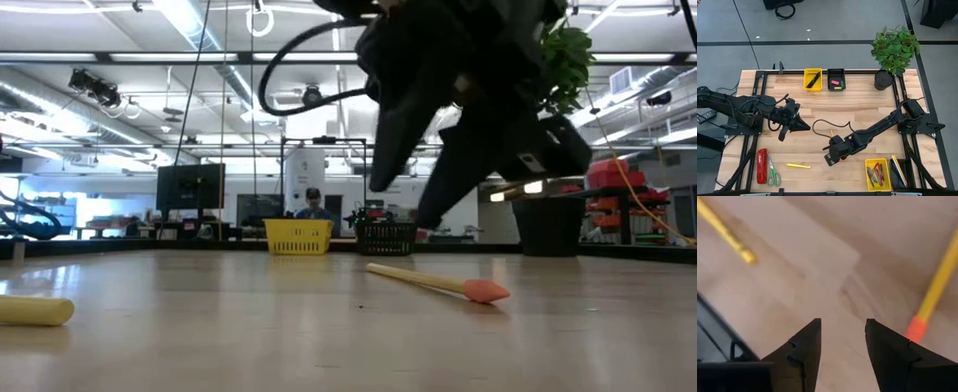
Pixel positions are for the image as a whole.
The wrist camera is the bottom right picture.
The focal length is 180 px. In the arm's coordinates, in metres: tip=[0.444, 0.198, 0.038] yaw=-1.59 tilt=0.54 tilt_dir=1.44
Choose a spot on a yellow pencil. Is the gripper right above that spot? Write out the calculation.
Yellow pencil: pixel (944, 267)
Where the gripper would land: (869, 304)
Gap right in the picture ≈ 0.047 m
Gap up in the picture ≈ 0.035 m
Picture right, in the arm's axes = (cos(yaw), sin(yaw)) = (cos(-1.59), sin(-1.59)) = (-0.019, -1.000)
Picture up, in the arm's axes = (-sin(yaw), cos(yaw)) = (1.000, -0.019)
Move = gap right × picture right + gap up × picture up = 0.047 × (-0.019, -1.000) + 0.035 × (1.000, -0.019) = (0.034, -0.048) m
New position = tip + move = (0.444, 0.198) + (0.034, -0.048) = (0.478, 0.150) m
Length of the move = √(0.034² + (-0.048)²) = 0.059 m
Lined up (within 0.02 m)? 0.059 ≥ 0.02, so no
